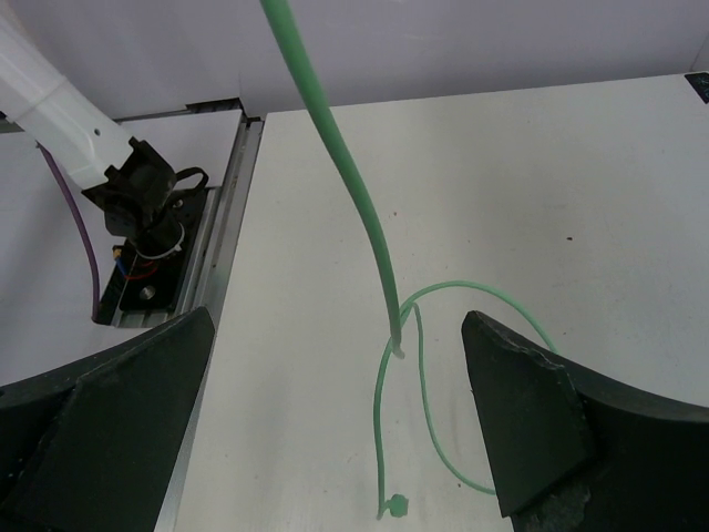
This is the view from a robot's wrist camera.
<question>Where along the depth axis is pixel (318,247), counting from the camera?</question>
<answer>54.9 centimeters</answer>
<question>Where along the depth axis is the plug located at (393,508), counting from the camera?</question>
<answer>36.8 centimeters</answer>
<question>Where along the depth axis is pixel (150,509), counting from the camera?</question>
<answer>10.7 centimeters</answer>
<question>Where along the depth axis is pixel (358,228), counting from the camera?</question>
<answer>55.9 centimeters</answer>
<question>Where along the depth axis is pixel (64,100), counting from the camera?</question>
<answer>40.2 centimeters</answer>
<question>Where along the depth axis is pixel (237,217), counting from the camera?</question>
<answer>60.8 centimeters</answer>
